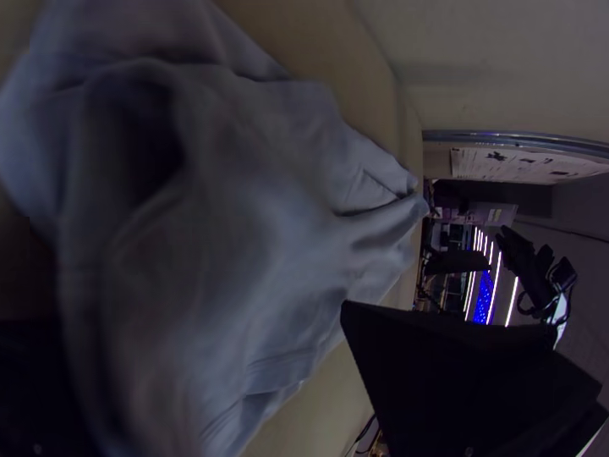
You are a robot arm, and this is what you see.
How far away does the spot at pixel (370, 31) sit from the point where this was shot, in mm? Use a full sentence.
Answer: The distance between the lens and the spot at pixel (370, 31) is 350mm.
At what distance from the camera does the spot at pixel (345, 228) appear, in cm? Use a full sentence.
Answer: Looking through the camera, the spot at pixel (345, 228) is about 20.7cm away.
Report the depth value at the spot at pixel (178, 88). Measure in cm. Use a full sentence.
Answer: Along the camera's viewing axis, the spot at pixel (178, 88) is 8.6cm out.
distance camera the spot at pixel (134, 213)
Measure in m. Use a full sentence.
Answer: Looking through the camera, the spot at pixel (134, 213) is about 0.082m away.
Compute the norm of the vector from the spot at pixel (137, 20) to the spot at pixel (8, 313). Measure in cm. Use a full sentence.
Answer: As the crow flies, the spot at pixel (137, 20) to the spot at pixel (8, 313) is 11.1cm.
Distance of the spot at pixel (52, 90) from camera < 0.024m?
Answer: No
